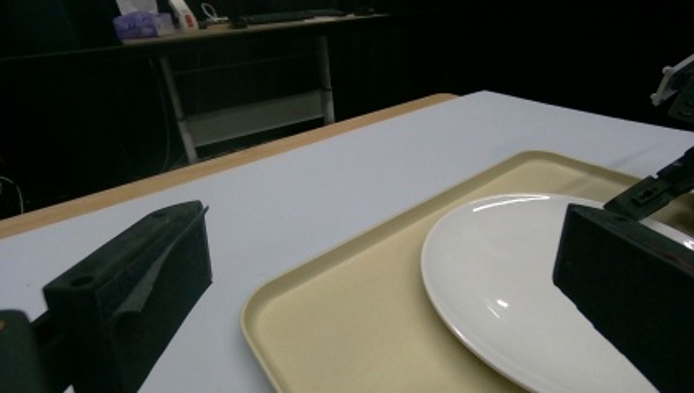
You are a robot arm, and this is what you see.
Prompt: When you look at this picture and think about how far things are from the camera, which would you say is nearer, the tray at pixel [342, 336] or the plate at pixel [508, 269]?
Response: tray

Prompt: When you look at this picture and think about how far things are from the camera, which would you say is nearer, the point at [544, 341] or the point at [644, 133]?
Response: point at [544, 341]

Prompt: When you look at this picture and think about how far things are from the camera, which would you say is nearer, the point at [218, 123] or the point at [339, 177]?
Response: point at [339, 177]

